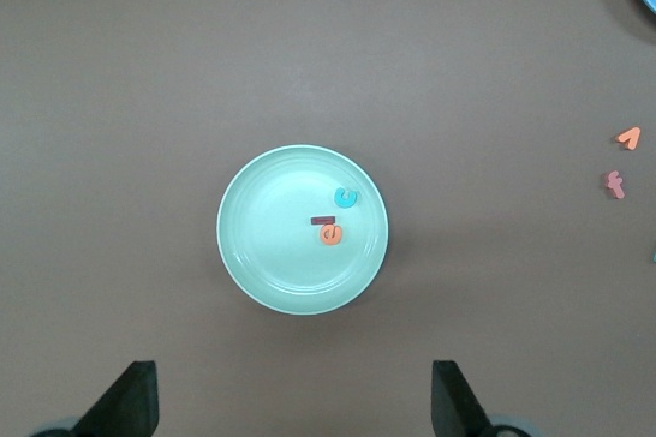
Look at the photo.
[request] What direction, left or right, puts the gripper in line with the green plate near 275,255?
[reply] Left
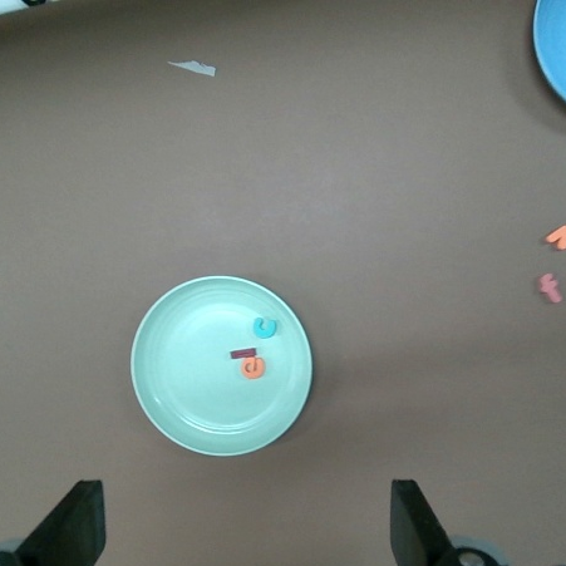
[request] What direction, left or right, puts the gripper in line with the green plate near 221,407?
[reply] Left
